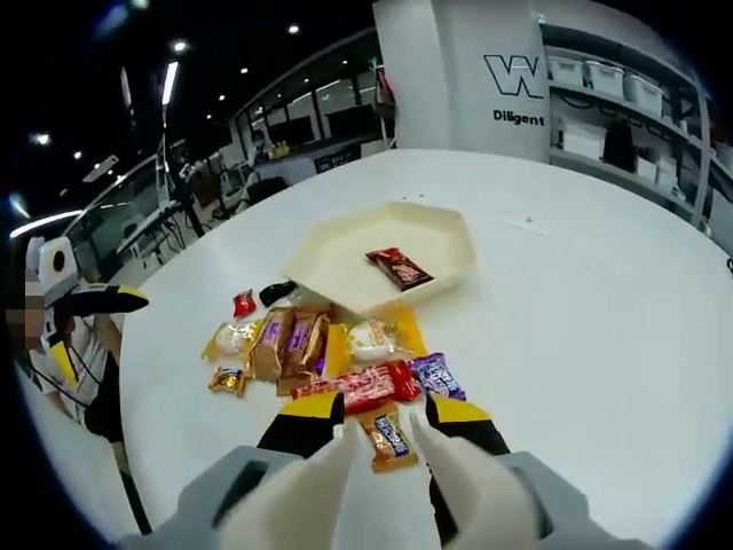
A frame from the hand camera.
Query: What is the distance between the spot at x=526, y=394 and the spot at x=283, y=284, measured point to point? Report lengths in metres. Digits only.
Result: 0.264
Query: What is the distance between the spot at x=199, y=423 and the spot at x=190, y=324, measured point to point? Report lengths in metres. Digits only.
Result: 0.161
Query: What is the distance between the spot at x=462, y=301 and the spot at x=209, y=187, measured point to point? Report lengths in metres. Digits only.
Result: 4.756
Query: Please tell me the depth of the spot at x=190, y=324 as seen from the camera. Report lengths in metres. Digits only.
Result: 0.251
